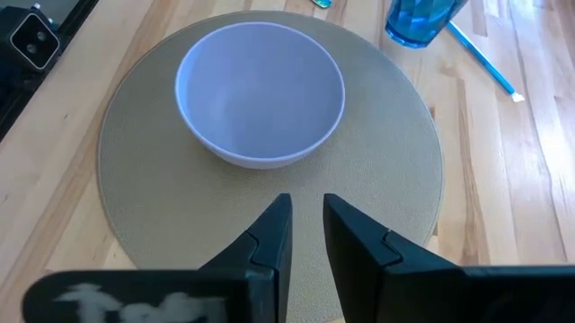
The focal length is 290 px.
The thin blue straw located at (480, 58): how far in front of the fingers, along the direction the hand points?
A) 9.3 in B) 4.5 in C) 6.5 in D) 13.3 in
D
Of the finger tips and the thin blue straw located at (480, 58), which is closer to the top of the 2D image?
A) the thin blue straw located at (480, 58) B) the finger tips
A
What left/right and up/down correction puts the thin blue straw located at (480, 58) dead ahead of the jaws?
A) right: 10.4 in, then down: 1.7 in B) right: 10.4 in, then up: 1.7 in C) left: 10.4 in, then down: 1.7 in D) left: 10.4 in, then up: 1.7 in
B
